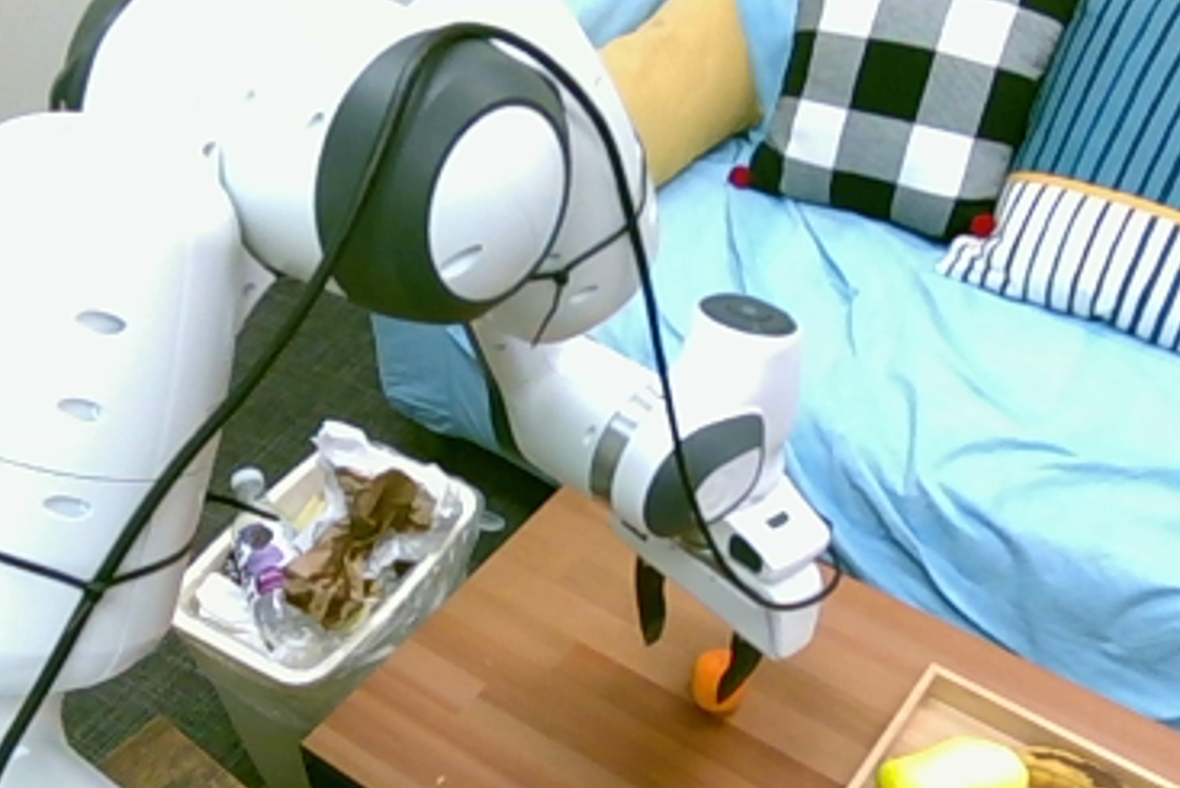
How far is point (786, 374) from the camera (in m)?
0.876
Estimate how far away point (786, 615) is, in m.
0.954
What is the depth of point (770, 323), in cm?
87.1
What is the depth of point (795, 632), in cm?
97.2
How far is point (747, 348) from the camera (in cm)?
85.4
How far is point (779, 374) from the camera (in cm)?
87.1
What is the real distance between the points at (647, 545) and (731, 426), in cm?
23.0
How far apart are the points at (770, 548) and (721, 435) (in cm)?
12.8
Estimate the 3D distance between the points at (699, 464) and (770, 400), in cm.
8.7
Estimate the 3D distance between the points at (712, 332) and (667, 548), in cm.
22.8
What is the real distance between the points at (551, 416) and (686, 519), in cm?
11.5
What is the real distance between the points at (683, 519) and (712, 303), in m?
0.157
